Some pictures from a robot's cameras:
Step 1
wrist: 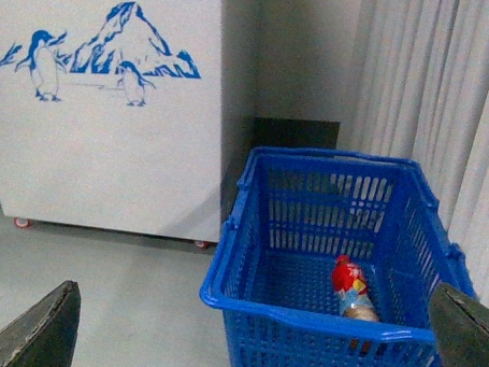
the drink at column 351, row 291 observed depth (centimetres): 78.0
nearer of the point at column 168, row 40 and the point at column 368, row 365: point at column 368, row 365
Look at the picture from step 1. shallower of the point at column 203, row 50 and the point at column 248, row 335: point at column 248, row 335
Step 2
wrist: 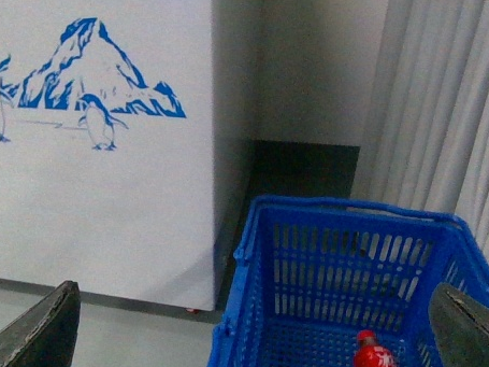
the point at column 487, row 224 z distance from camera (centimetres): 58.3
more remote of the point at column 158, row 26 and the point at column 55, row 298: point at column 158, row 26
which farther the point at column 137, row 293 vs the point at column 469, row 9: point at column 137, row 293
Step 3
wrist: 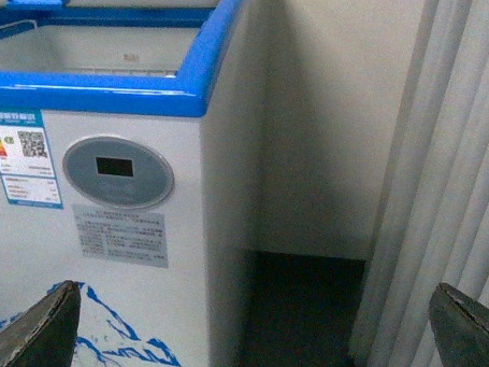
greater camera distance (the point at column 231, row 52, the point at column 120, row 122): point at column 231, row 52
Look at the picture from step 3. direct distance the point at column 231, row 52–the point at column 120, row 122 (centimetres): 18.3
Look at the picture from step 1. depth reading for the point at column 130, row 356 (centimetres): 71.9
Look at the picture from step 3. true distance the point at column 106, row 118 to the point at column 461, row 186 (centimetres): 47.9
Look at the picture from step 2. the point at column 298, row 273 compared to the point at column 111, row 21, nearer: point at column 111, row 21
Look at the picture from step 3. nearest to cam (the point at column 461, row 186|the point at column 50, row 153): point at column 50, row 153
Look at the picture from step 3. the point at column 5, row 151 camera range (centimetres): 43.3
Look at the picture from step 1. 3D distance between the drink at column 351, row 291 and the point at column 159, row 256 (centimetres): 40.4
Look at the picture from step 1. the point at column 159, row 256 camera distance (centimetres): 91.7
